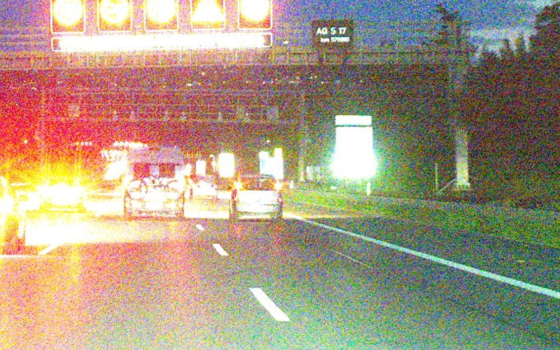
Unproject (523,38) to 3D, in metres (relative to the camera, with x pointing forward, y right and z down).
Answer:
(80.26, 9.40, -5.26)

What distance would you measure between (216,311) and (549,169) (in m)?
56.9

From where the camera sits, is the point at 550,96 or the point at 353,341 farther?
the point at 550,96

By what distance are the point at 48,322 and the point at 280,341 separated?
10.5 ft

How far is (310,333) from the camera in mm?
19464

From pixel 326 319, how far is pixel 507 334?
102 inches

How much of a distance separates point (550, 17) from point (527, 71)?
16.4 ft

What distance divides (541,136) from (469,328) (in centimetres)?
5875

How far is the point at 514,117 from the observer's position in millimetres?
80609

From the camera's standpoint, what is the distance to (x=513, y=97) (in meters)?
80.4

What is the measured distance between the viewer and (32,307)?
22.7 meters

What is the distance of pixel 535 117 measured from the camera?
79.2 metres

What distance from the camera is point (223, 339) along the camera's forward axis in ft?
61.5

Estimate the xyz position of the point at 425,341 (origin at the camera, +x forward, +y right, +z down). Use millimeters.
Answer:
(18698, 1320, 1506)

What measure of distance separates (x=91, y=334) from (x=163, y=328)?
1.14m

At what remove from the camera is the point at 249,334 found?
1907 cm

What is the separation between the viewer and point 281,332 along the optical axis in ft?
64.0

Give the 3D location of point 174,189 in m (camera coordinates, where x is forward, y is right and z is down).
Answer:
(66.55, -3.41, 0.47)

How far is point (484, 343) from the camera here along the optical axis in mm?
18725
